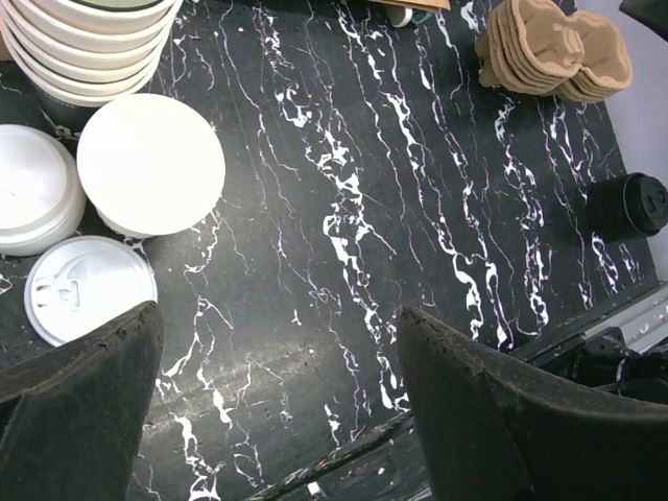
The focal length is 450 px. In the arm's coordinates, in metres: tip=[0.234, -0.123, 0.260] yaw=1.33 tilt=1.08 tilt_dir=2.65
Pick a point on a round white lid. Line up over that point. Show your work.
Round white lid: pixel (150, 148)
Spot straight below the gripper: (152, 315)
Offset right in the image ≈ -0.024 m
Offset up in the image ≈ 0.099 m
Image right, in the arm's axes = (cos(yaw), sin(yaw)) = (cos(1.33), sin(1.33)) = (0.238, 0.971)
Image up, in the arm's axes = (-sin(yaw), cos(yaw)) = (-0.971, 0.238)
Move = offset right × image right + offset up × image up = -0.024 × (0.238, 0.971) + 0.099 × (-0.971, 0.238) = (-0.102, 0.000) m
Goal = tip + move = (0.234, -0.123) + (-0.102, 0.000) = (0.132, -0.123) m
Distance to move = √((-0.102)² + 0.000²) = 0.102 m
Lined up to begin with (within 0.02 m)? 0.102 ≥ 0.02, so no
